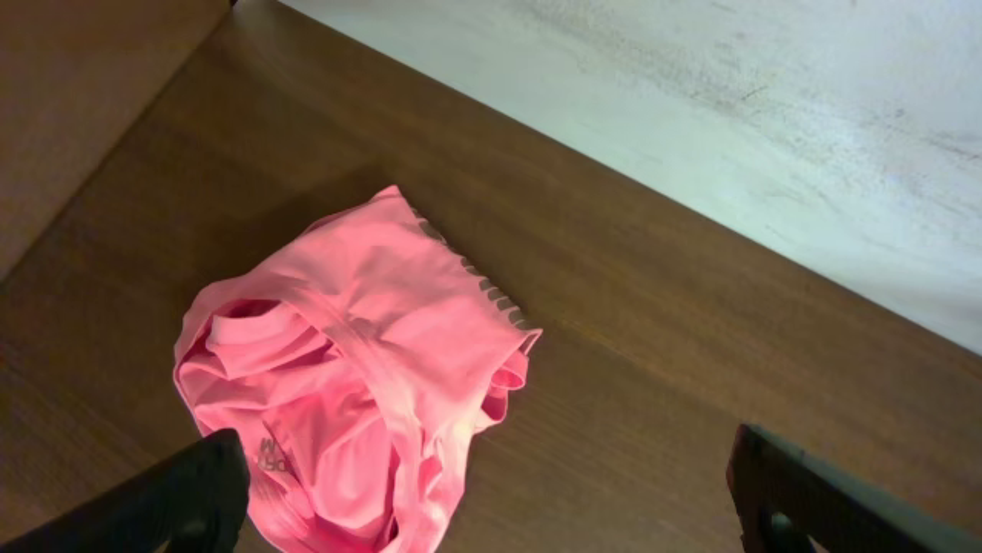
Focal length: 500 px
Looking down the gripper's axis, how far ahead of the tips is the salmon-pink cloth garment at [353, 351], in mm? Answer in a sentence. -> Ignoring sideways offset, the salmon-pink cloth garment at [353, 351] is ahead of the fingertips along the tool axis by 193 millimeters.
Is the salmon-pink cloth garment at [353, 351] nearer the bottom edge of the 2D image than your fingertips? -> No.
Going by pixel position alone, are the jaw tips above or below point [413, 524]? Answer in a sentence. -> The jaw tips appear above point [413, 524] in the image.
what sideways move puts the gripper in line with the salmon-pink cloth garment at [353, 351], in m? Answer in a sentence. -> The lateral move that lines the hand up with the salmon-pink cloth garment at [353, 351] is 0.09 meters left.
